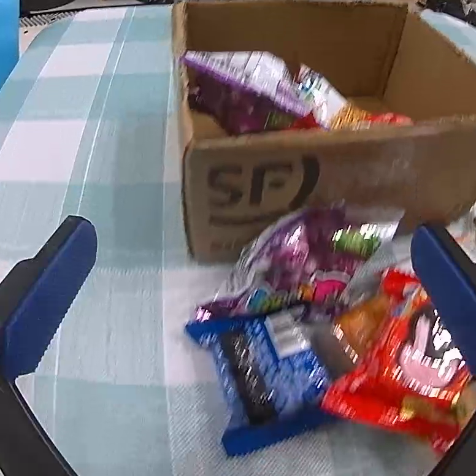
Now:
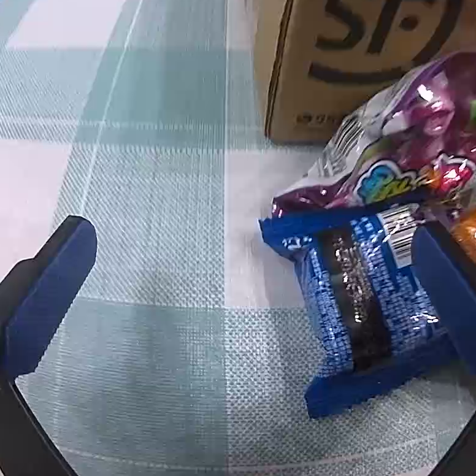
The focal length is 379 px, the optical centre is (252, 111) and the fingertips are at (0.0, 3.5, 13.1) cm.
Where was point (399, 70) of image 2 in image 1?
[279, 212]
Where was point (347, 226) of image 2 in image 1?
[242, 329]
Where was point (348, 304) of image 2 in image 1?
[242, 380]
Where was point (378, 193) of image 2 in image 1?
[261, 307]
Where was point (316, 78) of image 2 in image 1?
[216, 223]
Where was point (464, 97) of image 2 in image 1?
[328, 233]
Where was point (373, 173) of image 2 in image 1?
[256, 294]
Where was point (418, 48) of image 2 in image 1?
[290, 197]
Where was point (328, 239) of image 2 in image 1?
[230, 337]
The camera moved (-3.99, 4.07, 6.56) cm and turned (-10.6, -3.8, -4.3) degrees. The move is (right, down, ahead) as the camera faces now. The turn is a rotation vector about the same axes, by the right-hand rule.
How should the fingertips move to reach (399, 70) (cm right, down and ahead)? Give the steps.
Same point in image 1: (279, 212)
Lens distortion: too large to triangulate
Estimated depth ≈ 16.8 cm
Right of the camera ≈ 6.9 cm
Down from the camera ≈ -1.9 cm
Offset = (right, down, depth) − fingertips = (6.9, -1.9, 16.8) − (0.0, 3.5, 13.1) = (6.9, -5.4, 3.7) cm
Between the fingers? no
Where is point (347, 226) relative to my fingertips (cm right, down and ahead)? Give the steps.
Same point in image 1: (242, 329)
Lens distortion: too large to triangulate
Estimated depth ≈ 15.0 cm
Right of the camera ≈ 4.0 cm
Down from the camera ≈ 4.8 cm
Offset = (right, down, depth) − fingertips = (4.0, 4.8, 15.0) − (0.0, 3.5, 13.1) = (4.0, 1.3, 1.9) cm
Between the fingers? maybe
